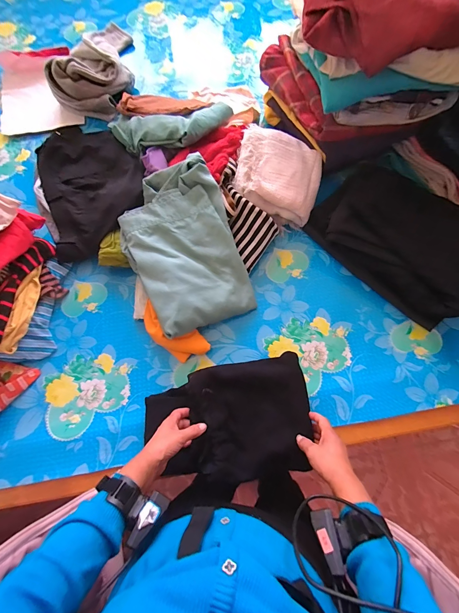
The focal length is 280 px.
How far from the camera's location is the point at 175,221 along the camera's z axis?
2.098ft

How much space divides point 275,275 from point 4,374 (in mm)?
665

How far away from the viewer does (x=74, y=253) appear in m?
0.718

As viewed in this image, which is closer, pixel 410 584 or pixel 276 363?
pixel 410 584

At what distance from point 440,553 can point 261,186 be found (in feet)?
4.761

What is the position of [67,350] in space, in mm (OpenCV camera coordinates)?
(-385, 104, 670)

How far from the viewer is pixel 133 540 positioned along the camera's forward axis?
38.5 cm

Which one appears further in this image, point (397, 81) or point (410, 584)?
point (397, 81)

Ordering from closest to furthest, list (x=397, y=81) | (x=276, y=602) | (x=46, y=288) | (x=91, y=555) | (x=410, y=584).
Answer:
(x=276, y=602)
(x=410, y=584)
(x=91, y=555)
(x=397, y=81)
(x=46, y=288)

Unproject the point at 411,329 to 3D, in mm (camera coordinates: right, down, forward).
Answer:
(424, 52, 659)

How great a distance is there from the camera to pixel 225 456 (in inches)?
21.27

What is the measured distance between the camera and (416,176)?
738mm

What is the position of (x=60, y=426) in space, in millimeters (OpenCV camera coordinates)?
(-369, 260, 616)

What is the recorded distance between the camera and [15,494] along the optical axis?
58.6cm

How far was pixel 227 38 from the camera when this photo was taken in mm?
938

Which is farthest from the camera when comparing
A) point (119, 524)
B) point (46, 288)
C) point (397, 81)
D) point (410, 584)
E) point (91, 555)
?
point (46, 288)

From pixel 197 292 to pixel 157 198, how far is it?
0.243 metres

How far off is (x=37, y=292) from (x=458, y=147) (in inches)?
41.35

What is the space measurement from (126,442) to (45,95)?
3.320 ft

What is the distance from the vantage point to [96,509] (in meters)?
0.381

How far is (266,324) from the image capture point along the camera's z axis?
675mm

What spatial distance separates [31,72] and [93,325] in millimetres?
820

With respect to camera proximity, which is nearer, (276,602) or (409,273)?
(276,602)
